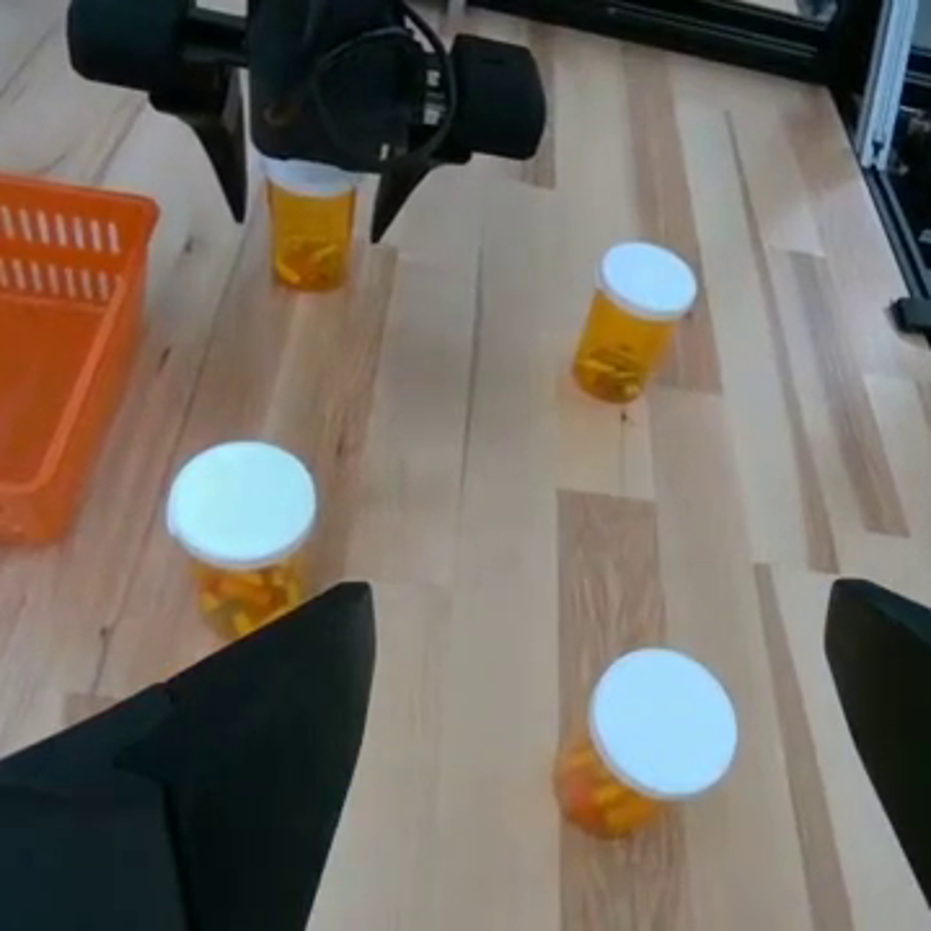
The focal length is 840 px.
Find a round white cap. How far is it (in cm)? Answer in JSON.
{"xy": [645, 275], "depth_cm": 37.6}
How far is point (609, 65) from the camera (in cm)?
62.2
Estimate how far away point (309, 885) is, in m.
0.085
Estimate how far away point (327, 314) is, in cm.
41.0
